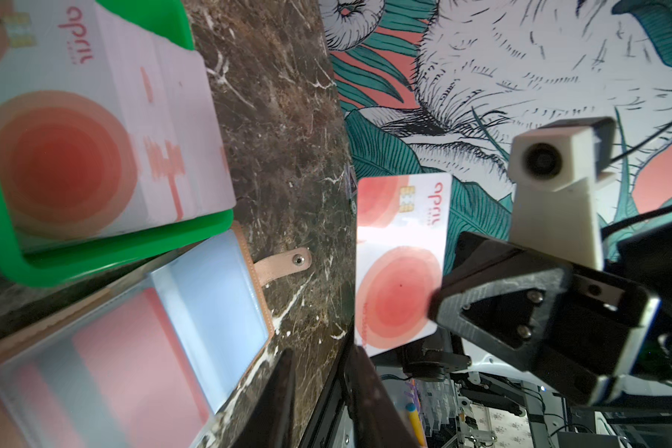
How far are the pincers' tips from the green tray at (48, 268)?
Measured at the fingertips, my distance to the green tray is 9.6 centimeters.
